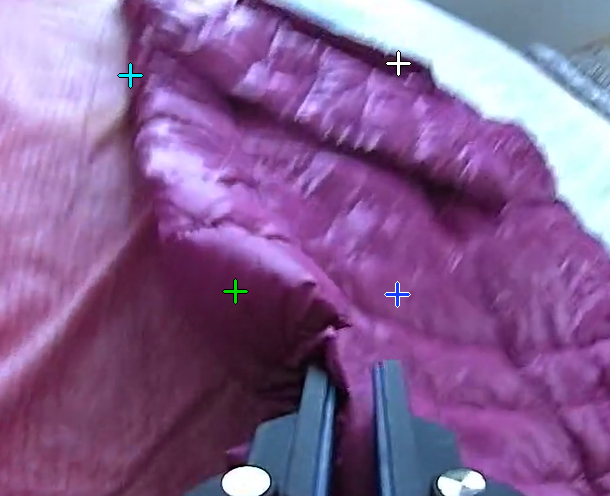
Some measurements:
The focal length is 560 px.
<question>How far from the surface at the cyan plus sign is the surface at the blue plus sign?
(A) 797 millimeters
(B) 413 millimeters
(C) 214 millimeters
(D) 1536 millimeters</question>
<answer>(C)</answer>
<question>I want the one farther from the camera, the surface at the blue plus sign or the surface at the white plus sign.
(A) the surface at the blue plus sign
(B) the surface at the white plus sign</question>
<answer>(B)</answer>
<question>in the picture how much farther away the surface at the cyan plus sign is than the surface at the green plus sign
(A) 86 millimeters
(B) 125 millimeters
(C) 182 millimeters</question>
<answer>(C)</answer>
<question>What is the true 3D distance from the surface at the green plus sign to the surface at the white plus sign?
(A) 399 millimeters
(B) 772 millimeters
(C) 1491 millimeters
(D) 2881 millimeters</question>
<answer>(A)</answer>
